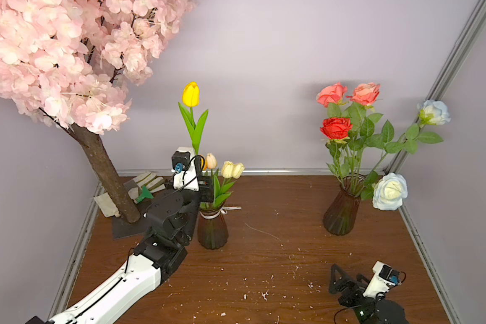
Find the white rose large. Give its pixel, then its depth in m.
(388, 194), 0.706 m
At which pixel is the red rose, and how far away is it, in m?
(336, 130), 0.792 m
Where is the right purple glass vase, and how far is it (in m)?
(340, 215), 0.975 m
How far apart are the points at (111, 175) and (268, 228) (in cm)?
54.2
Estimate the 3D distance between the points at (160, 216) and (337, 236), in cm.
71.2
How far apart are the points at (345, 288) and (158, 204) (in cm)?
50.0
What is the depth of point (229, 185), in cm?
85.7
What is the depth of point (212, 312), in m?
0.878
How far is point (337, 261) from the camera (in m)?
0.975
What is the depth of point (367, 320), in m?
0.697
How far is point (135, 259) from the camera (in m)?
0.550
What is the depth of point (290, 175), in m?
1.226
